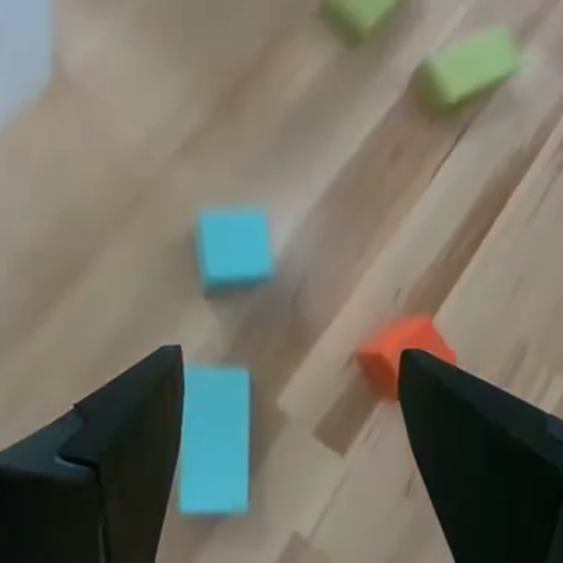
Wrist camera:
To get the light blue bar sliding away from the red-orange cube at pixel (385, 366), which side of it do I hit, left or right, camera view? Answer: right
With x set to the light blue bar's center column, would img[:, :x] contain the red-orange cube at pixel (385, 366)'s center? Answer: no
